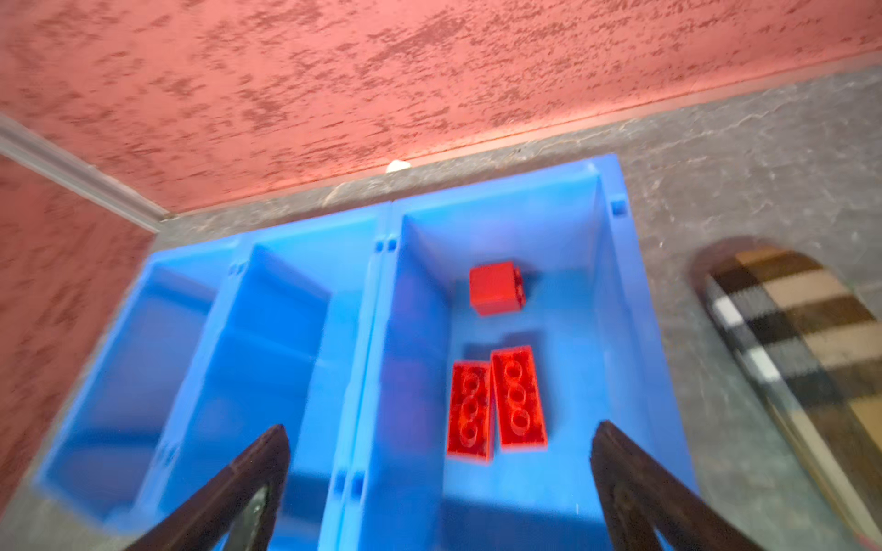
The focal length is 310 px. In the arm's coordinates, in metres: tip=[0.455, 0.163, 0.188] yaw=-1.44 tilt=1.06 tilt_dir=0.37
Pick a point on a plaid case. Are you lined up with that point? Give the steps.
Plaid case: pixel (800, 331)
Spot straight below the gripper: (522, 456)
Offset right in the picture ≈ 0.172 m
Offset up in the picture ≈ 0.054 m
Picture right, in the arm's axes = (cos(yaw), sin(yaw)) = (cos(-1.44), sin(-1.44)) = (0.130, -0.991)
Picture up, in the arm's axes = (-sin(yaw), cos(yaw)) = (0.991, 0.130)
Move = offset right × picture right + offset up × picture up = 0.172 × (0.130, -0.991) + 0.054 × (0.991, 0.130) = (0.076, -0.163) m
Goal = tip + move = (0.455, 0.163) + (0.076, -0.163) = (0.531, 0.000) m
Distance to move = √(0.076² + (-0.163)²) = 0.180 m
Lined up (within 0.02 m)? 0.180 ≥ 0.02, so no
